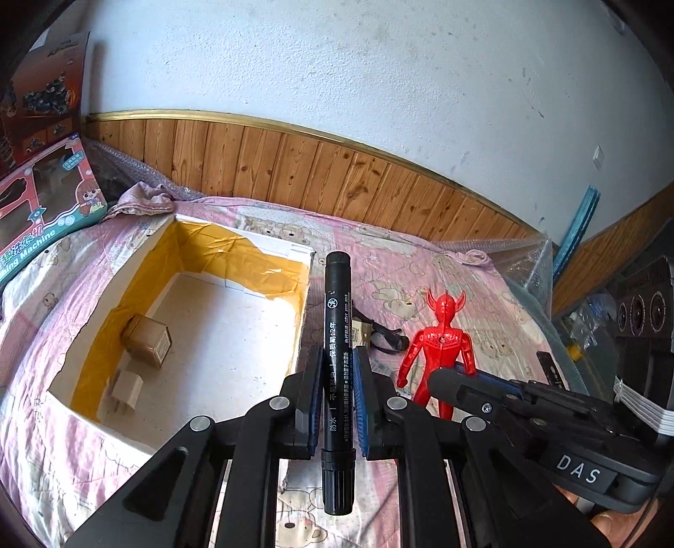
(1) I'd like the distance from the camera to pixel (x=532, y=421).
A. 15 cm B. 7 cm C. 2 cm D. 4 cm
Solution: B.
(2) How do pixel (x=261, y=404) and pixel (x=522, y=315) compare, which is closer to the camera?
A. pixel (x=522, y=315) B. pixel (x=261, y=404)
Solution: B.
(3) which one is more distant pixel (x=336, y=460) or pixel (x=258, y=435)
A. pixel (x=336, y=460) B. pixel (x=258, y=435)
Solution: A.
